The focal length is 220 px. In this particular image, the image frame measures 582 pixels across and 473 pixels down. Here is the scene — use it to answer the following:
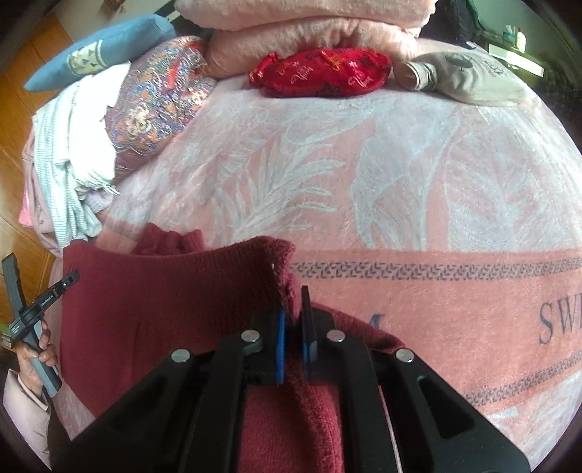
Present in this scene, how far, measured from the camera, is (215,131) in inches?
14.26

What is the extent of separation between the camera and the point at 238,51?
0.40m

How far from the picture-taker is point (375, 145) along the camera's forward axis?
0.745ft

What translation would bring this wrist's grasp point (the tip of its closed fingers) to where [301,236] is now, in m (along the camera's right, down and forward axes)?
(0.007, -0.039, 0.076)

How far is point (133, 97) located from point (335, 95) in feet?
1.16

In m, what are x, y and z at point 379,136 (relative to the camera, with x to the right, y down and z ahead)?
(0.104, -0.123, 0.232)

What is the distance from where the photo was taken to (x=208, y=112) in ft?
1.40

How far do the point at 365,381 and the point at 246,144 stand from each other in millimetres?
325

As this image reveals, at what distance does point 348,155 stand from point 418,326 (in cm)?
18.7

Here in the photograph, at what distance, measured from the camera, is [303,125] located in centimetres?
28.5

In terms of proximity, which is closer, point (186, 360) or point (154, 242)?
point (186, 360)

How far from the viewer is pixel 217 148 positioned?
1.081 feet

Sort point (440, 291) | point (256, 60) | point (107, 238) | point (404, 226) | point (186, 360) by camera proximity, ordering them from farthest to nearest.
point (256, 60)
point (107, 238)
point (404, 226)
point (440, 291)
point (186, 360)

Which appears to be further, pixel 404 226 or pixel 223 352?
pixel 404 226

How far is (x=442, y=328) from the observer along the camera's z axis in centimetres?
12.9

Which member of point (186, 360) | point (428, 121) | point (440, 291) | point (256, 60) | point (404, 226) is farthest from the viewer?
point (256, 60)

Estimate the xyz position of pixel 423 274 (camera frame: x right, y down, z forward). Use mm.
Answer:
(103, 28, 153)

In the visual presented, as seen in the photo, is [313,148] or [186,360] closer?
[186,360]

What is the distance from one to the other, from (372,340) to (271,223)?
0.15m

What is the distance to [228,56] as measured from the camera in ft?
1.38

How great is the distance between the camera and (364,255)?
6.95 inches

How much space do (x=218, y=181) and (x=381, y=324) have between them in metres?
0.26

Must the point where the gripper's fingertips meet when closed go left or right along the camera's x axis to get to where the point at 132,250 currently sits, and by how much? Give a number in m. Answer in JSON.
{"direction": "left", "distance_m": 0.228}

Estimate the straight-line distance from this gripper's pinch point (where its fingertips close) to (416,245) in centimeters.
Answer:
11.2

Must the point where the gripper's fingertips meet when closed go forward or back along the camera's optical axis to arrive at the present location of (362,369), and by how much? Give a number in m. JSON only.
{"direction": "back", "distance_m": 0.070}

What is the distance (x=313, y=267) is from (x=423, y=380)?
138 millimetres

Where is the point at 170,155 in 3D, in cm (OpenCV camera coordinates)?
(-24.8, -16.9, 38.2)
